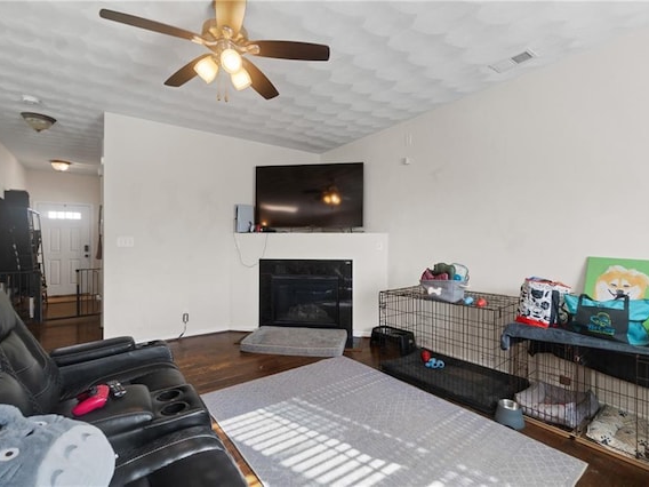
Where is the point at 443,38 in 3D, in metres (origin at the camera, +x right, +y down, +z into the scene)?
(0.83, -1.43, 2.26)

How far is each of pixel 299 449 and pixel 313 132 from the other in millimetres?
3463

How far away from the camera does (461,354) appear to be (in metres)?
3.24

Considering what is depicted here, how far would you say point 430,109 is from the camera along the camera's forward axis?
349 centimetres

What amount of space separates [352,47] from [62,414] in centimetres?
273

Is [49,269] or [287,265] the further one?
[49,269]

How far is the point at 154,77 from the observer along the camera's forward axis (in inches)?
110

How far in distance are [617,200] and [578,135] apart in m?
0.56

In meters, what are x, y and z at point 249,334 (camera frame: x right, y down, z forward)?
(-0.95, 1.15, 4.11)

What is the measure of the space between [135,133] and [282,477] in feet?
12.2

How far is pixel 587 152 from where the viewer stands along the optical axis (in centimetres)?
241

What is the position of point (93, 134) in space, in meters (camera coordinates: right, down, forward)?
(-3.03, -1.43, 4.26)

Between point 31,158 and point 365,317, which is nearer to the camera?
point 365,317

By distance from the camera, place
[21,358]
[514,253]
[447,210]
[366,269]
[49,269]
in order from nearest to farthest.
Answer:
[21,358] < [514,253] < [447,210] < [366,269] < [49,269]

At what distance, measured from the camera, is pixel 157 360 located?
2015 millimetres

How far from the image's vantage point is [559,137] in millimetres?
2558

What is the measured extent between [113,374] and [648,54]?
3895 mm

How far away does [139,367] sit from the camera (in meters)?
1.92

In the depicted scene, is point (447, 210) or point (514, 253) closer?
point (514, 253)

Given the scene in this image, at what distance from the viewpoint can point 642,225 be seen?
216 cm

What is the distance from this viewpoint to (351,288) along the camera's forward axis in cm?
401

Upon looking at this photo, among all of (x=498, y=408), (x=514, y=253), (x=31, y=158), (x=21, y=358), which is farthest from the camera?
(x=31, y=158)

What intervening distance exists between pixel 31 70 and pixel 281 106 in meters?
2.08
